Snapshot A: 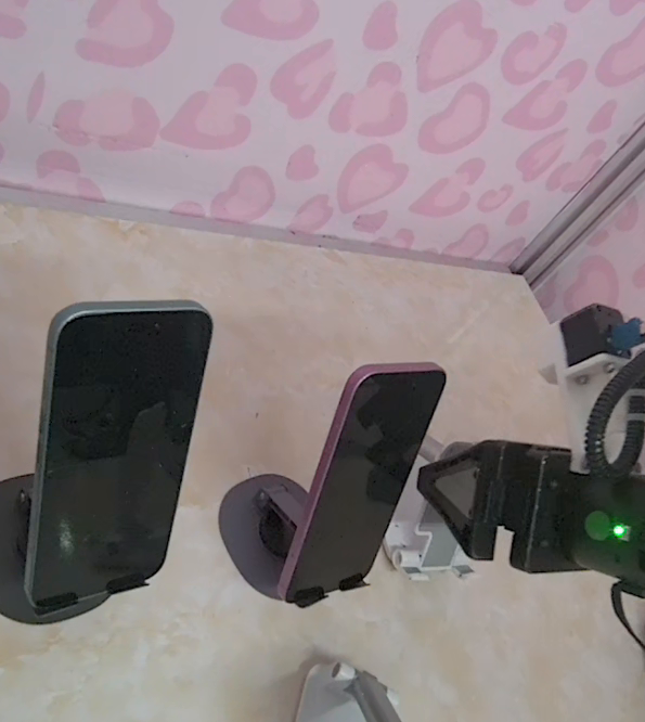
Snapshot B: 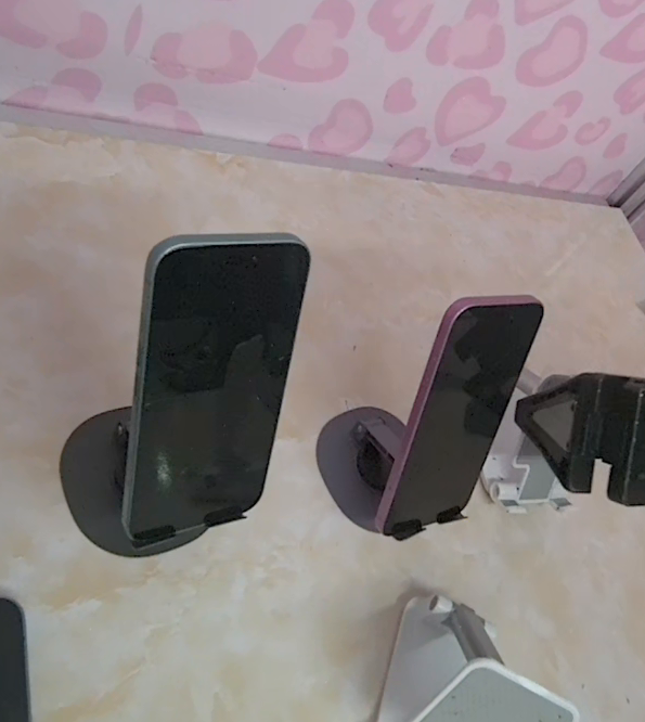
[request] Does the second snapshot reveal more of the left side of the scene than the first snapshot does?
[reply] yes
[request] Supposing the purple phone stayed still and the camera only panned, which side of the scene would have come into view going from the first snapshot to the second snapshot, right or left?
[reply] left
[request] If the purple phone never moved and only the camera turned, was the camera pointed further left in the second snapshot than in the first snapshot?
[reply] yes
